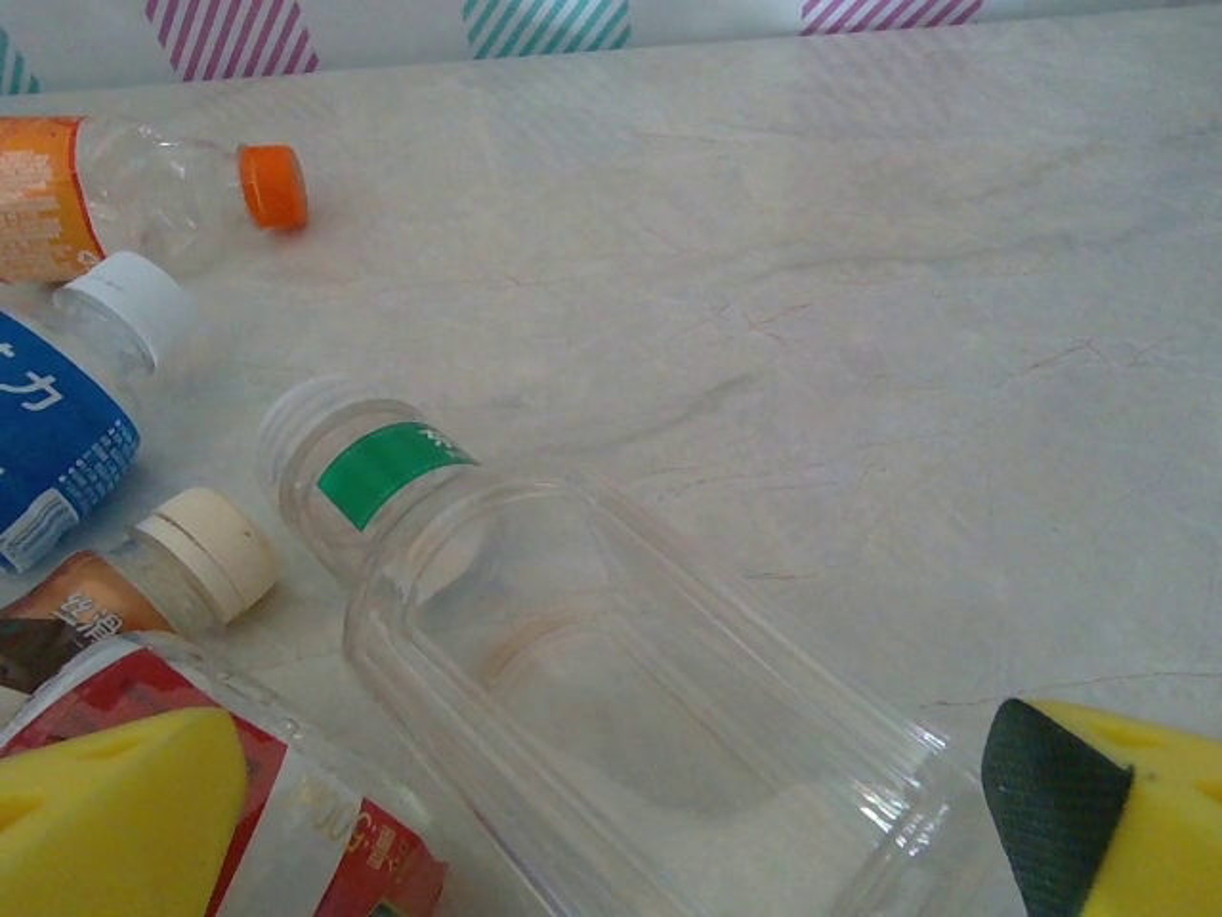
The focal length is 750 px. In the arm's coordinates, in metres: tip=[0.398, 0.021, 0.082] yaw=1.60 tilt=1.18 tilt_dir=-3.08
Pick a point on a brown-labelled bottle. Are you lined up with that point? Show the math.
Brown-labelled bottle: at (115, 602)
Spot straight below the gripper: (643, 878)
Error right in the image ≈ -0.108 m
Error up in the image ≈ 0.047 m
Image right, in the arm's axes = (cos(yaw), sin(yaw)) = (cos(1.60), sin(1.60)) = (-0.029, 1.000)
Image up, in the arm's axes = (-sin(yaw), cos(yaw)) = (-1.000, -0.029)
Move = error right × image right + error up × image up = -0.108 × (-0.029, 1.000) + 0.047 × (-1.000, -0.029) = (-0.044, -0.109) m
Target = tip + move = (0.398, 0.021) + (-0.044, -0.109) = (0.354, -0.088) m
Distance to move = √((-0.044)² + (-0.109)²) = 0.118 m
Lined up (within 0.02 m)? 0.118 ≥ 0.02, so no
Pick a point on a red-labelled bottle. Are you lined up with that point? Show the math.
Red-labelled bottle: at (287, 803)
Spot straight below the gripper: (643, 878)
Error right in the image ≈ -0.045 m
Error up in the image ≈ -0.003 m
Image right, in the arm's axes = (cos(yaw), sin(yaw)) = (cos(1.60), sin(1.60)) = (-0.029, 1.000)
Image up, in the arm's axes = (-sin(yaw), cos(yaw)) = (-1.000, -0.029)
Move = error right × image right + error up × image up = -0.045 × (-0.029, 1.000) + (-0.003) × (-1.000, -0.029) = (0.004, -0.045) m
Target = tip + move = (0.398, 0.021) + (0.004, -0.045) = (0.402, -0.024) m
Distance to move = √(0.004² + (-0.045)²) = 0.045 m
Lined up (within 0.02 m)? 0.045 ≥ 0.02, so no
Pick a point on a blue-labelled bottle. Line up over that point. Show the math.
Blue-labelled bottle: at (58, 440)
Spot straight below the gripper: (643, 878)
Error right in the image ≈ -0.141 m
Error up in the image ≈ 0.093 m
Image right, in the arm's axes = (cos(yaw), sin(yaw)) = (cos(1.60), sin(1.60)) = (-0.029, 1.000)
Image up, in the arm's axes = (-sin(yaw), cos(yaw)) = (-1.000, -0.029)
Move = error right × image right + error up × image up = -0.141 × (-0.029, 1.000) + 0.093 × (-1.000, -0.029) = (-0.089, -0.144) m
Target = tip + move = (0.398, 0.021) + (-0.089, -0.144) = (0.309, -0.123) m
Distance to move = √((-0.089)² + (-0.144)²) = 0.169 m
Already lined up (within 0.02 m)? 0.169 ≥ 0.02, so no
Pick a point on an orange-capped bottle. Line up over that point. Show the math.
Orange-capped bottle: at (115, 191)
Spot straight below the gripper: (643, 878)
Error right in the image ≈ -0.181 m
Error up in the image ≈ 0.217 m
Image right, in the arm's axes = (cos(yaw), sin(yaw)) = (cos(1.60), sin(1.60)) = (-0.029, 1.000)
Image up, in the arm's axes = (-sin(yaw), cos(yaw)) = (-1.000, -0.029)
Move = error right × image right + error up × image up = -0.181 × (-0.029, 1.000) + 0.217 × (-1.000, -0.029) = (-0.212, -0.187) m
Target = tip + move = (0.398, 0.021) + (-0.212, -0.187) = (0.186, -0.166) m
Distance to move = √((-0.212)² + (-0.187)²) = 0.283 m
Already lined up (within 0.02 m)? 0.283 ≥ 0.02, so no
